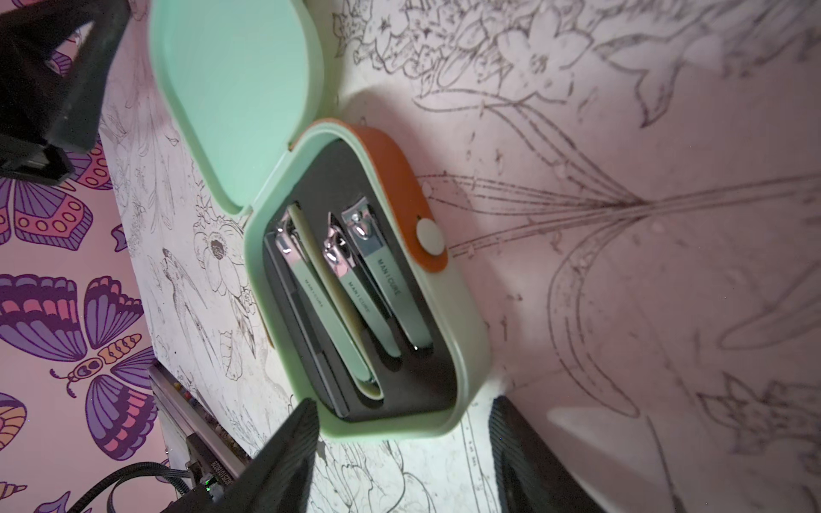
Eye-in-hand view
1. Work out where to send the fingers, relative to themselves, to reach the small clipper at (363, 230).
left: 1.5 cm; up: 4.8 cm; forward: 3.3 cm
